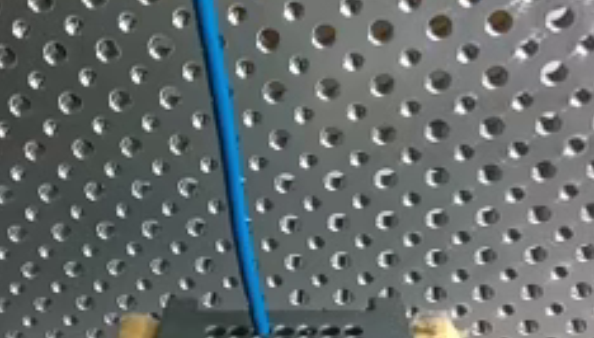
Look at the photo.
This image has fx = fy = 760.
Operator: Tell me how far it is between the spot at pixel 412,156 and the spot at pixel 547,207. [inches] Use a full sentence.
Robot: The distance from the spot at pixel 412,156 to the spot at pixel 547,207 is 2.3 inches.
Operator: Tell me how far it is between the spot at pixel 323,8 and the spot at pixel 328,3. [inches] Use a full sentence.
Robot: The distance from the spot at pixel 323,8 to the spot at pixel 328,3 is 0.1 inches.
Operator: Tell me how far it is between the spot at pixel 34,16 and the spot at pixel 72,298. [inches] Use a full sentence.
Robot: The distance from the spot at pixel 34,16 to the spot at pixel 72,298 is 5.2 inches.
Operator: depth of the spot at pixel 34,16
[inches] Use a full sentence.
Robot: As far as I can tell, the spot at pixel 34,16 is 11.0 inches from the camera.
